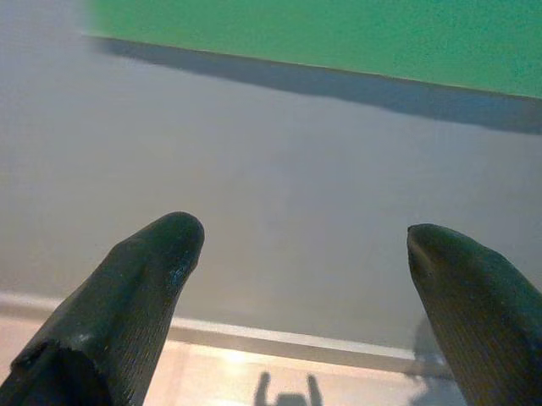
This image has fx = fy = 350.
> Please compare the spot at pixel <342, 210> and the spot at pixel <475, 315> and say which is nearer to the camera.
The spot at pixel <475, 315> sits closer.
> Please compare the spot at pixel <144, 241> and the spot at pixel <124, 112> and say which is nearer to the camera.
The spot at pixel <144, 241> sits closer.
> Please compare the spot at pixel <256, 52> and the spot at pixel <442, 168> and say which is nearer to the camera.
The spot at pixel <256, 52> sits closer.
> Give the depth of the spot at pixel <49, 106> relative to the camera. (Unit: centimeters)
About 27.2 cm.
